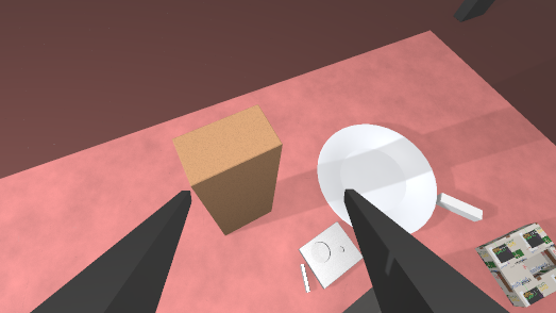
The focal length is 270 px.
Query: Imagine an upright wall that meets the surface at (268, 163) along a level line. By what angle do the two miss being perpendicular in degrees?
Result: 90°
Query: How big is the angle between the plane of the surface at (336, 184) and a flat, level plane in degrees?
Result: 20°
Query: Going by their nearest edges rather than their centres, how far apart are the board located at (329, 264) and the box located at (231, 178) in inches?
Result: 2.8 inches
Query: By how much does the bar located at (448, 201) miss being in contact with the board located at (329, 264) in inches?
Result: 6.6 inches
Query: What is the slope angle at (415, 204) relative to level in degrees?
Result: 21°
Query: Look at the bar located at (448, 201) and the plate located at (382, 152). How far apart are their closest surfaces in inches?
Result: 0.3 inches
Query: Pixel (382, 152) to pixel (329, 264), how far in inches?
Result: 9.0 inches
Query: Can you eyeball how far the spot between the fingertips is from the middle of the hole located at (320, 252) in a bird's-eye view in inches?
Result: 3.5 inches
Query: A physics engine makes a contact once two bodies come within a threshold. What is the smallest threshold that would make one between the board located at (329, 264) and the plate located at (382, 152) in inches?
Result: 0.5 inches
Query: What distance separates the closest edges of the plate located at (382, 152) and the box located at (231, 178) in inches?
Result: 3.5 inches
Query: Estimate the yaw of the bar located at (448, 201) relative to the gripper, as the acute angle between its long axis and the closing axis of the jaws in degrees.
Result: 27°
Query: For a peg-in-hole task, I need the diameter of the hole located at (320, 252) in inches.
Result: 1.2 inches
